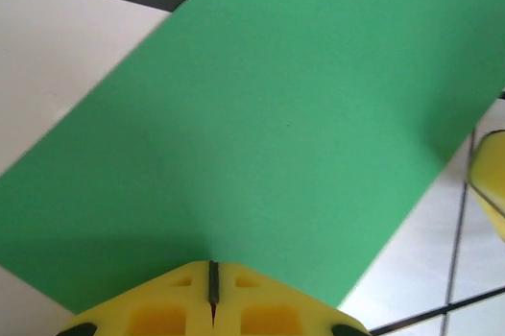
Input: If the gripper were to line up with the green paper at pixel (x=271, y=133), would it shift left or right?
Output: That's right.
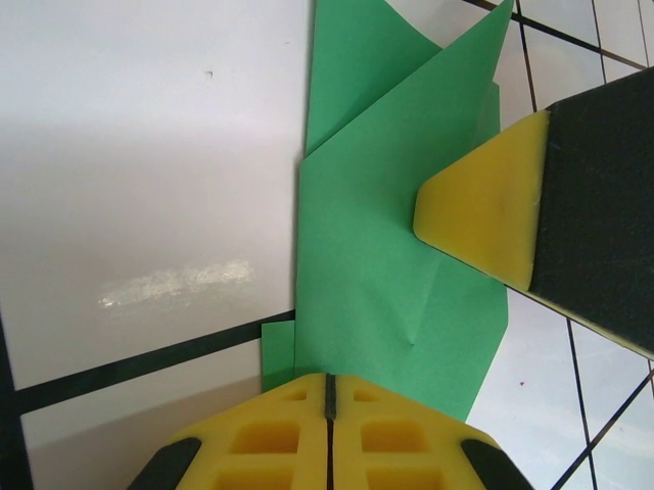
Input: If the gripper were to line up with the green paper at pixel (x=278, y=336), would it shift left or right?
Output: That's left.
